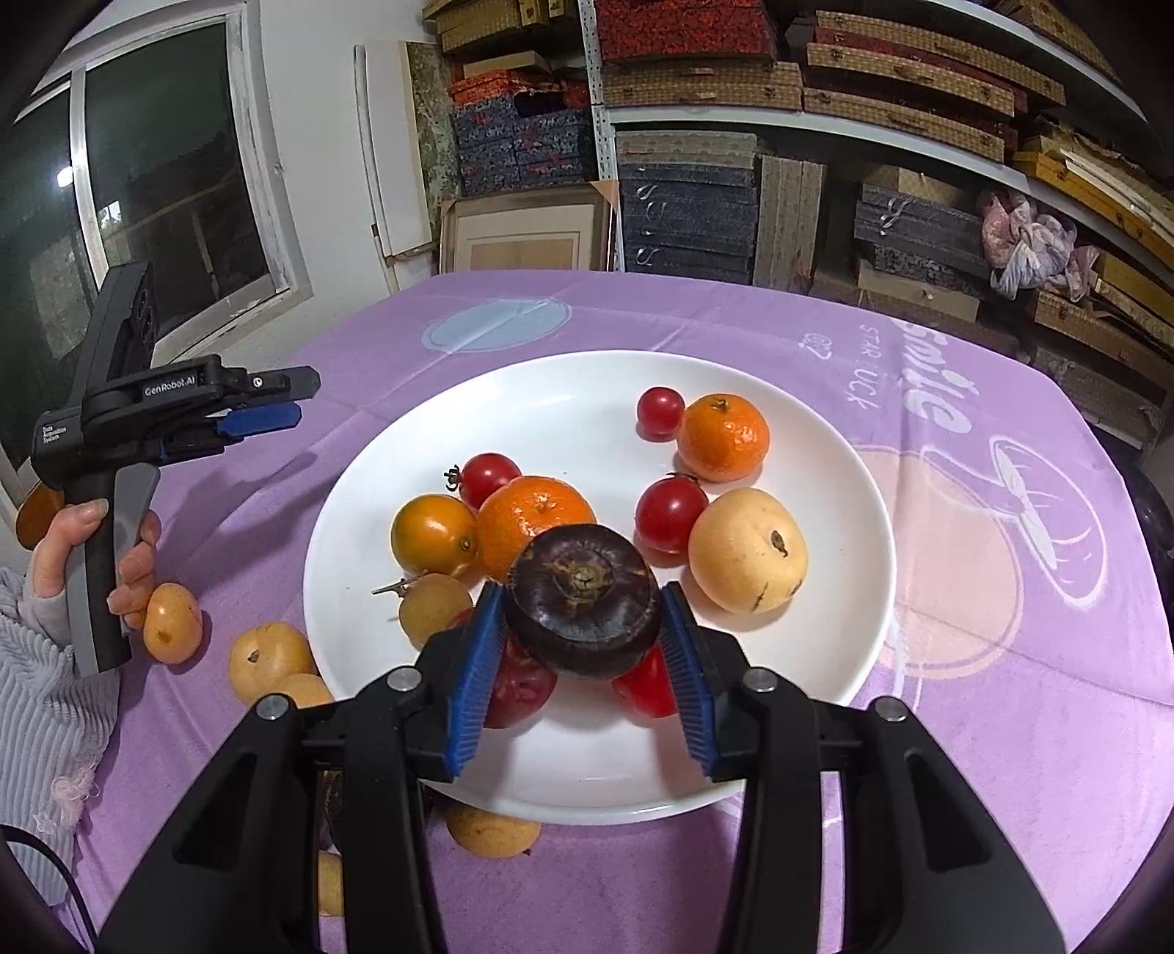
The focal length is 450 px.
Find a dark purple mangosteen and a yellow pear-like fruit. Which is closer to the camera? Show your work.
Dark purple mangosteen: at (584, 610), depth ≈ 10.7 cm
Yellow pear-like fruit: at (747, 551), depth ≈ 14.7 cm
Compare the depths: 10.7 < 14.7
Answer: dark purple mangosteen
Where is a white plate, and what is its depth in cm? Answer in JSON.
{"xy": [588, 397], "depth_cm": 28.1}
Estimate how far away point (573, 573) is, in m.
0.114
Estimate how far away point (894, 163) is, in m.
0.713
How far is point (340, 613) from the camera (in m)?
0.161
